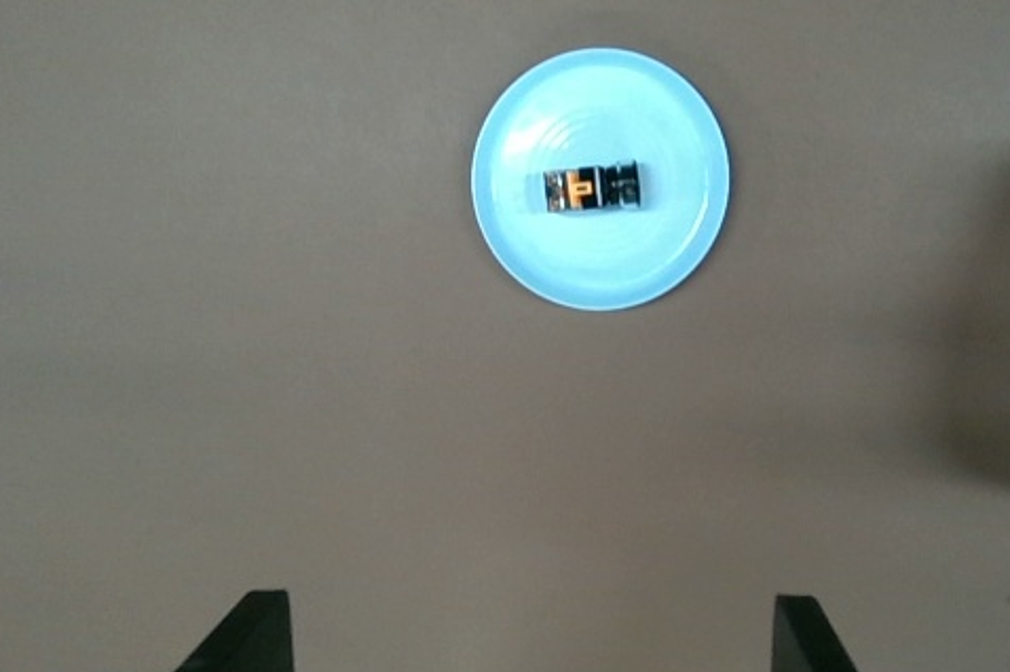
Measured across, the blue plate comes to 18.5 centimeters.
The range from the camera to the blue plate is 58.9 centimeters.
